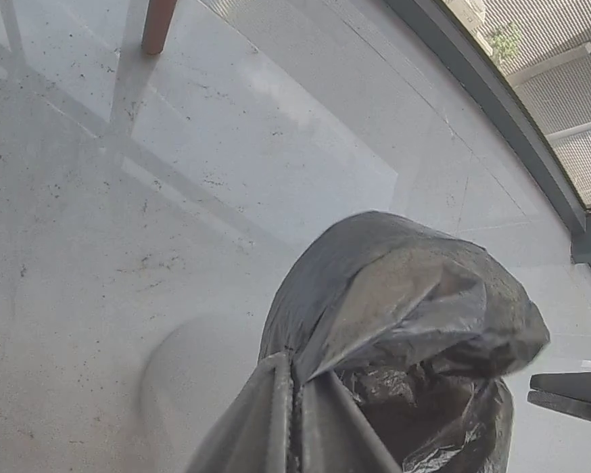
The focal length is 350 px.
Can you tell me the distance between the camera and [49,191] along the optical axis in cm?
31.0

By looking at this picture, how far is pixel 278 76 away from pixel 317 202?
0.186 meters

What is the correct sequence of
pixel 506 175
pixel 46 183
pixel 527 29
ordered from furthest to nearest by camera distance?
pixel 506 175 > pixel 527 29 > pixel 46 183

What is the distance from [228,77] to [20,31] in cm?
26.3

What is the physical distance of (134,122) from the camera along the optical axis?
358mm

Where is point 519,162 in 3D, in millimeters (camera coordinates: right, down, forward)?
(604, -180, 837)

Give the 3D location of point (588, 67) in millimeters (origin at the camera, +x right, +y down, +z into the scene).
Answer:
(668, -352, 593)

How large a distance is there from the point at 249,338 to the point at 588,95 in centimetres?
91.1

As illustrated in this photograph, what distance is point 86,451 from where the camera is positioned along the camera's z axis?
12.36 inches

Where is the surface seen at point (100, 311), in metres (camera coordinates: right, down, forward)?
(-0.199, 0.082, 0.334)

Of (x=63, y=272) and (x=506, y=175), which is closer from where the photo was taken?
(x=63, y=272)

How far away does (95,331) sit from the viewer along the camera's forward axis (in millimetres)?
330

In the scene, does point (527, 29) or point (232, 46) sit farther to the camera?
point (527, 29)

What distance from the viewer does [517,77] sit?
0.709 meters

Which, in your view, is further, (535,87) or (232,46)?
(535,87)

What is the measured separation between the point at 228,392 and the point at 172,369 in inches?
2.93

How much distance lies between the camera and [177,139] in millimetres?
384

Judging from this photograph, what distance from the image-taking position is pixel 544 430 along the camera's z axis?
85.0 centimetres

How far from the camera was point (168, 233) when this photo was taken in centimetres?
37.6

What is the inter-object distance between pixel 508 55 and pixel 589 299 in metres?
0.998

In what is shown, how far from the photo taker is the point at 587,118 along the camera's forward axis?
712 millimetres

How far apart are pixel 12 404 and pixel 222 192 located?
0.326 m

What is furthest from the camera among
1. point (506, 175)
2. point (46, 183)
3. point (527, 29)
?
point (506, 175)
